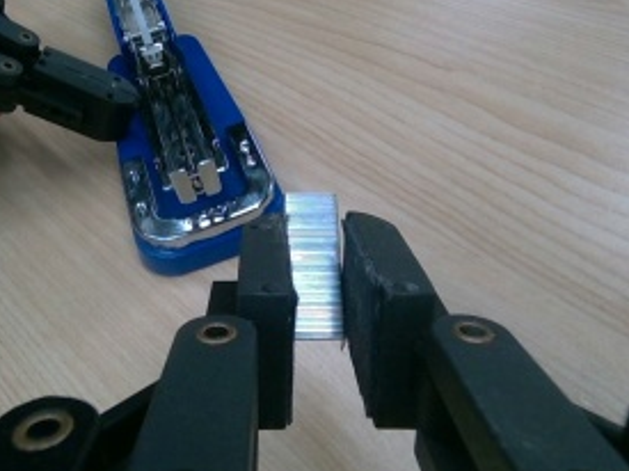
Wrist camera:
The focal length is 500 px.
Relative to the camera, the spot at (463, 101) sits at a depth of 226 millimeters.
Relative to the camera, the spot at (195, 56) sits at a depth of 238 millimeters.
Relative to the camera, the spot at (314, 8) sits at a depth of 277 millimeters.
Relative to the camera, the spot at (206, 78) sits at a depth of 227 millimeters.
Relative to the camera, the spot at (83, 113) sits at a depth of 186 millimeters.
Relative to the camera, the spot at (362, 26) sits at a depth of 264 millimeters.
